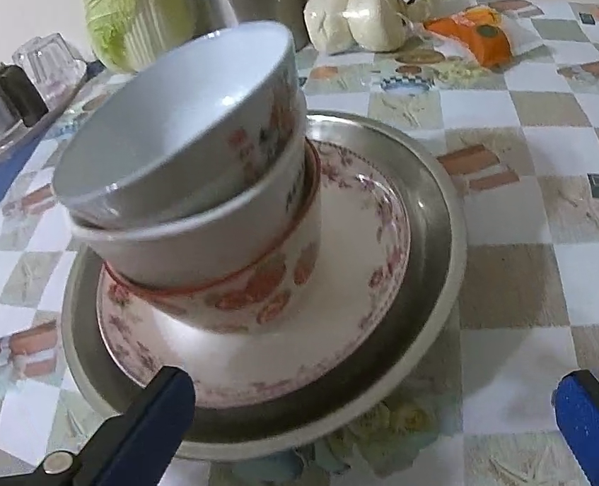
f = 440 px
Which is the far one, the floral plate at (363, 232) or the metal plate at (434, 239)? The floral plate
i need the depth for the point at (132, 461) 7.9cm
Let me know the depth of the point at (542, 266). 23.8cm
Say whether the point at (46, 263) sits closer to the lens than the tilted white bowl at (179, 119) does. No
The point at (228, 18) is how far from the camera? 45.3cm
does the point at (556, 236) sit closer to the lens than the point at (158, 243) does No
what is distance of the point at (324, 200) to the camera 27.3cm
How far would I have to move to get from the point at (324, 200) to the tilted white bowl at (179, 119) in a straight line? 10.5cm
